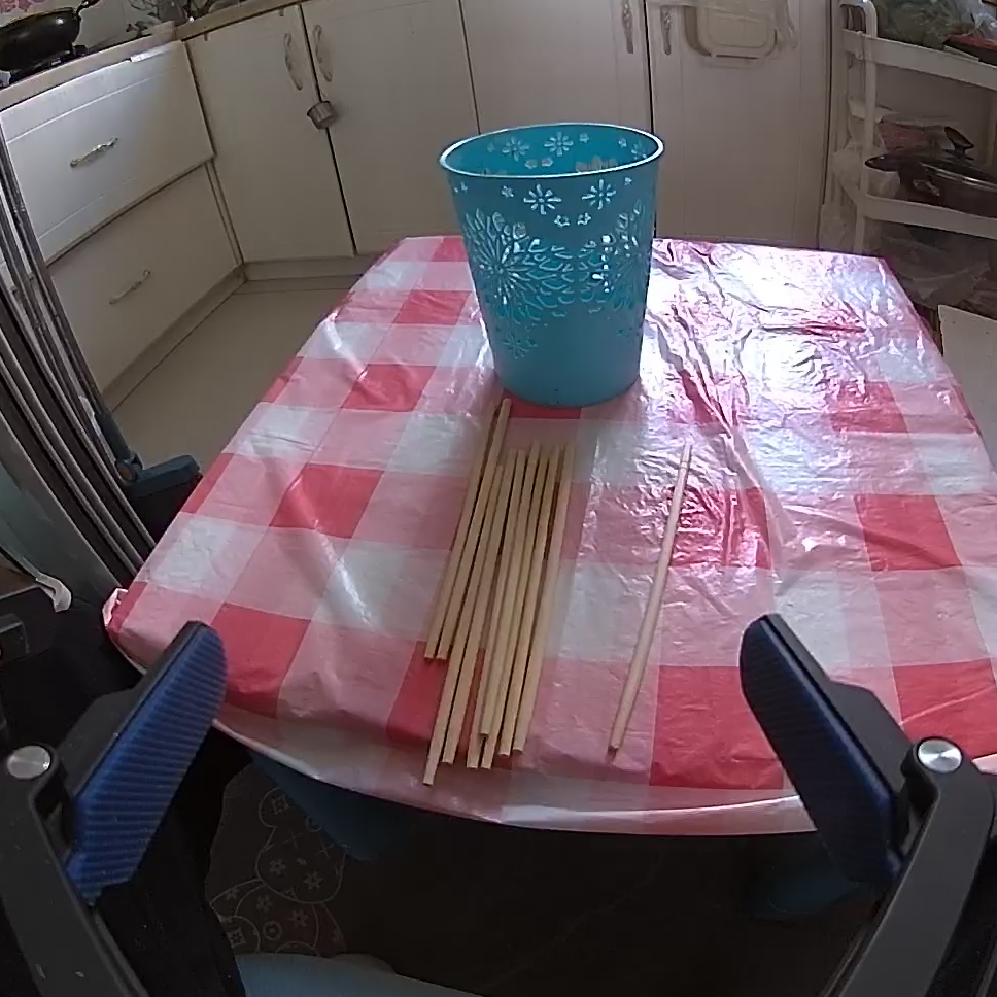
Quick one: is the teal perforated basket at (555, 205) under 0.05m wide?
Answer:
No.
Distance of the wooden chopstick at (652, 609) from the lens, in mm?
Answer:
278mm.
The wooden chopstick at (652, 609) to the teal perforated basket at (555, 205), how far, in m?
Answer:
0.205m.
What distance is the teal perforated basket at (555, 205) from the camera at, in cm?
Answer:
30.7cm.
